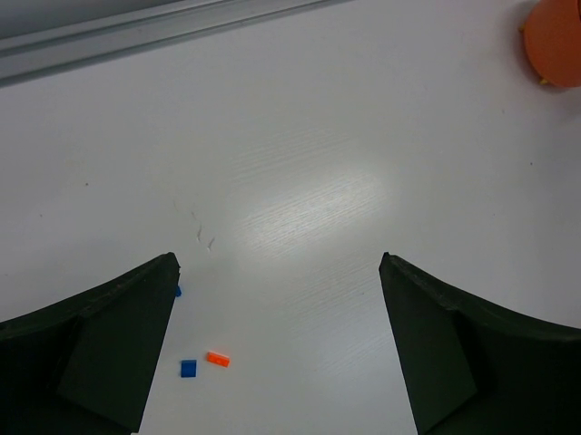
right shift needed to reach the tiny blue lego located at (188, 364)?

Nope

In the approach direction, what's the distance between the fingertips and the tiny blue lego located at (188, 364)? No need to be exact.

Still 4 cm.

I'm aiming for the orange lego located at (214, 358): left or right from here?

The orange lego located at (214, 358)? left.

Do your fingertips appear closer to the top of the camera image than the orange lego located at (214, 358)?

Yep.

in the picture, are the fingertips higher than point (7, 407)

Yep.

